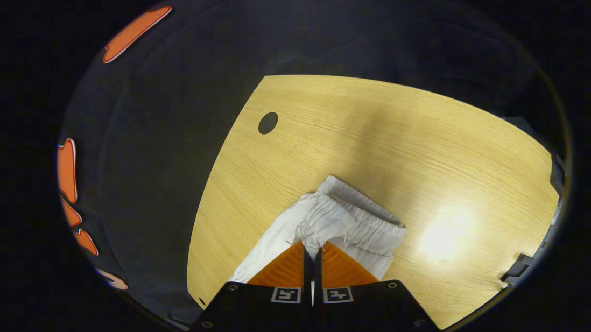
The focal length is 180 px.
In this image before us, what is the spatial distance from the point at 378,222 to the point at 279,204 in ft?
0.549

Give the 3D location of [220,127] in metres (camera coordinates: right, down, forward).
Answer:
(-0.210, -0.120, 0.440)

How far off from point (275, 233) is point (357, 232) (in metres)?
0.137

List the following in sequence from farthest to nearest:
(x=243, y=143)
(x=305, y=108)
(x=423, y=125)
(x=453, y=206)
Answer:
1. (x=243, y=143)
2. (x=305, y=108)
3. (x=423, y=125)
4. (x=453, y=206)

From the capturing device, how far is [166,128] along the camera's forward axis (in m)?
0.343

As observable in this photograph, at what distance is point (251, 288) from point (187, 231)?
569 mm

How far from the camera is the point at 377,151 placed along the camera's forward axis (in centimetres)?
22.1

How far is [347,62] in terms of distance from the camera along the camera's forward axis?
45.4 cm

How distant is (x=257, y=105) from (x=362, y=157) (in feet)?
1.037

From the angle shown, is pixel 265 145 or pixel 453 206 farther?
pixel 265 145

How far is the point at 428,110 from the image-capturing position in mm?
187

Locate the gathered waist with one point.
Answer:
(351, 222)

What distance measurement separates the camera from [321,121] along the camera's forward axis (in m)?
0.289

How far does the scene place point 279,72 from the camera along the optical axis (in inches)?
17.83

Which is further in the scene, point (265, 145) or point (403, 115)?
point (265, 145)

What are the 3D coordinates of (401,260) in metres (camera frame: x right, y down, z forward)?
(0.131, 0.138, 0.156)

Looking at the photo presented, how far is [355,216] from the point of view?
192 mm

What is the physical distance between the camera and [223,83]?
1.282ft
